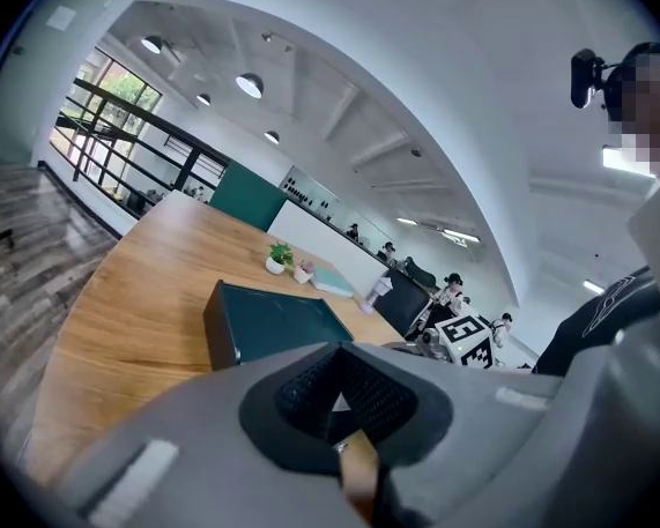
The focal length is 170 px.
What's the straight distance from the open box at (x=272, y=319) over to pixel (x=424, y=203)? Round it.

approximately 5.8 metres

What's the camera depth reading for pixel (x=205, y=344)? Round it.

approximately 0.2 metres

For this image, determine the depth of the open box at (x=272, y=319). Round it.

approximately 0.3 metres

What's the depth to pixel (x=208, y=168)? Round it.

approximately 4.4 metres

Please tell me the depth of pixel (x=268, y=200) as seen from the camera. Round it.

approximately 1.1 metres

Can you tell how far pixel (x=491, y=289) is from the camera? Round it.

approximately 3.4 metres

